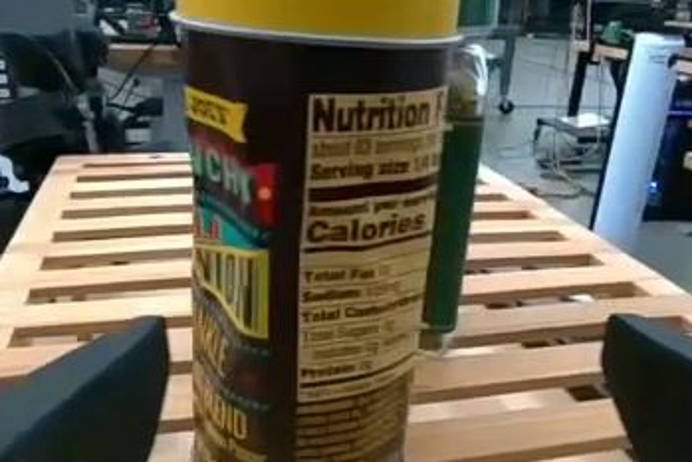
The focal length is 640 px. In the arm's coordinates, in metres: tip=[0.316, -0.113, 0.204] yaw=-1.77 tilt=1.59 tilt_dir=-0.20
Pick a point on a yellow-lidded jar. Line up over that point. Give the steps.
Yellow-lidded jar: pixel (322, 229)
Going straight down, the gripper lands at: (390, 355)
Offset right in the image ≈ -0.014 m
Offset up in the image ≈ 0.001 m
Image right, in the arm's axes = (cos(yaw), sin(yaw)) = (cos(-1.77), sin(-1.77)) = (-0.198, -0.980)
Image up, in the arm's axes = (-sin(yaw), cos(yaw)) = (0.980, -0.198)
Move = offset right * image right + offset up * image up = -0.014 * (-0.198, -0.980) + 0.001 * (0.980, -0.198) = (0.004, 0.014) m
Goal = tip + move = (0.316, -0.113) + (0.004, 0.014) = (0.320, -0.099) m
Length of the move = sqrt(0.004^2 + 0.014^2) = 0.015 m
Lined up already (within 0.02 m)? 0.015 < 0.02, so yes
